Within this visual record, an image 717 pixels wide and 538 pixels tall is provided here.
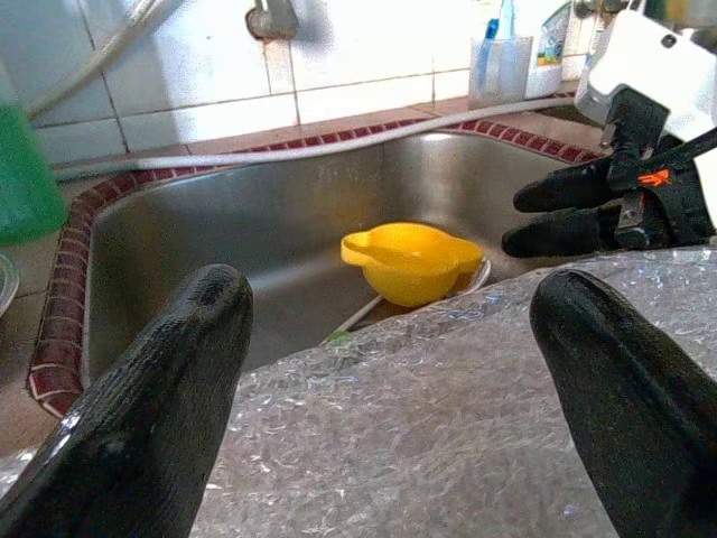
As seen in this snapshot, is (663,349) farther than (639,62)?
No

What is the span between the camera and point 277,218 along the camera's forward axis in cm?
46.7

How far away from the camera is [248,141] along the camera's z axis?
0.470 metres

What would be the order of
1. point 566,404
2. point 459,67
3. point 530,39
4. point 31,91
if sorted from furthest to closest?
point 459,67 > point 530,39 > point 31,91 > point 566,404

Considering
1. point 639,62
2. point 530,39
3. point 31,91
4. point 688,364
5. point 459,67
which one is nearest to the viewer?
point 688,364

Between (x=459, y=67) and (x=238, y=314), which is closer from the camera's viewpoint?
(x=238, y=314)

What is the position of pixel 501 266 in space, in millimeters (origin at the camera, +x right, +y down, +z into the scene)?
(146, -5, 475)

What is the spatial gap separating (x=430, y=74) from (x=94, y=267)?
0.461 meters

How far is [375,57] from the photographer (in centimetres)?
53.4

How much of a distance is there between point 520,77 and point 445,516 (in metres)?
0.516

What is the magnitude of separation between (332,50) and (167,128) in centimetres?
20.1

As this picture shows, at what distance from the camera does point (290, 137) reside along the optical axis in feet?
1.559

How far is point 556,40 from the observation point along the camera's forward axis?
1.806 ft

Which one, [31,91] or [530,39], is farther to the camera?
[530,39]

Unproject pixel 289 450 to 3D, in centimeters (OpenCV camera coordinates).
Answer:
(-2.1, 5.1, 12.8)

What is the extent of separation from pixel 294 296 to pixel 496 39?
357 millimetres

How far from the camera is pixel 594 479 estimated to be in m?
0.081

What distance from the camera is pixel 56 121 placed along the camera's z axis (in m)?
0.420

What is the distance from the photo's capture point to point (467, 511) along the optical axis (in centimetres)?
11.2

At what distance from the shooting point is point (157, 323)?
0.243ft

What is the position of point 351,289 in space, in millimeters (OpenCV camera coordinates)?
(-13, 20, 477)

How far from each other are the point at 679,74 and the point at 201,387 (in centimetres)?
20.9

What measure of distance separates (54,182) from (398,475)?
0.315 meters
